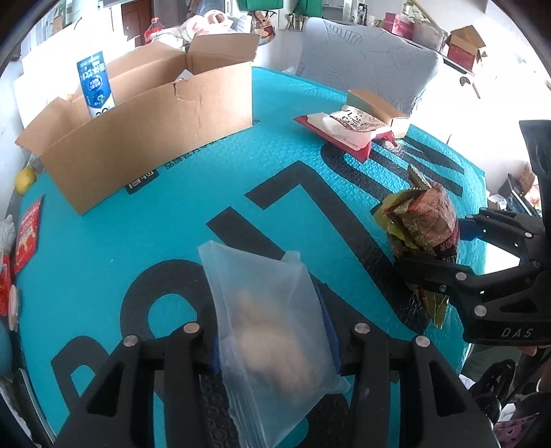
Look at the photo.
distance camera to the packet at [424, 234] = 3.8 in
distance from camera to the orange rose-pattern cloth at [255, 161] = no orange rose-pattern cloth in view
